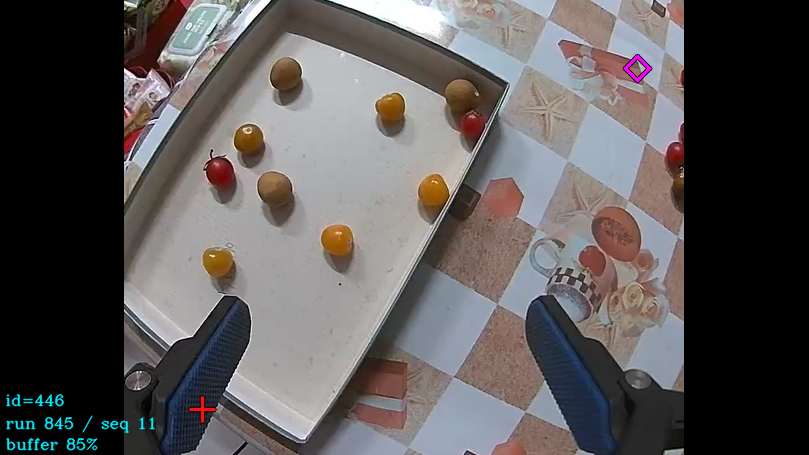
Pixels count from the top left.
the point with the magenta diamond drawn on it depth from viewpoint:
30.5cm
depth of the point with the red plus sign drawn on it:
7.9cm
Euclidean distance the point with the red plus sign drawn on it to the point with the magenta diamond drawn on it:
41.8cm
